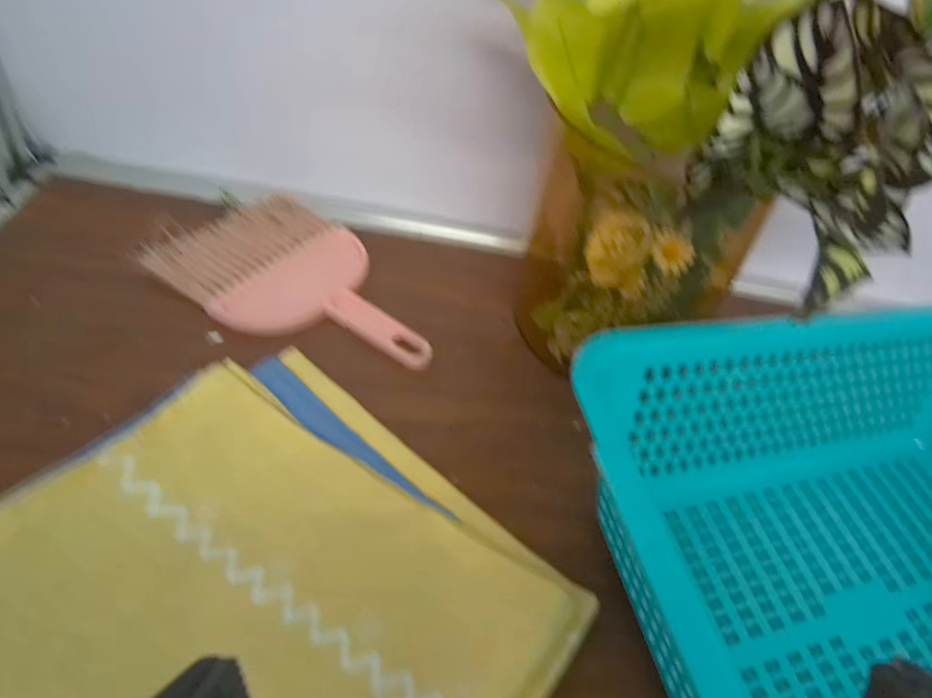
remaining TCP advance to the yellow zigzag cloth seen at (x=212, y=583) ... 133 millimeters.
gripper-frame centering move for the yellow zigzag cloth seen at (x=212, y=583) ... 157 millimeters left / 153 millimeters down.
